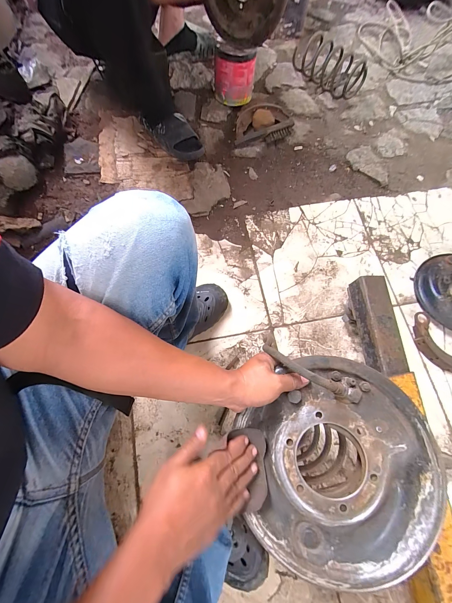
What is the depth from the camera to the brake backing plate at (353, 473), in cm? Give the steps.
Edge pixels: (340, 357), (340, 590)
Real span parallel to the image plane ≈ 31.5 cm
Span in pixels = 590 - 357 = 233 px
Focal length ≈ 240 px
Distance from the camera = focal length · real span / span in pixels = 240 · 31.5 / 233 = 32.4 cm
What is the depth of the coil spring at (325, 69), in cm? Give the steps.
Edge pixels: (295, 47), (362, 86)
Real span parallel to the image plane ≈ 32.0 cm
Span in pixels = √((362 - 295)² + (86 - 47)²) = 78 px
Distance from the camera = focal length · real span / span in pixels = 240 · 32.0 / 78 = 98.5 cm
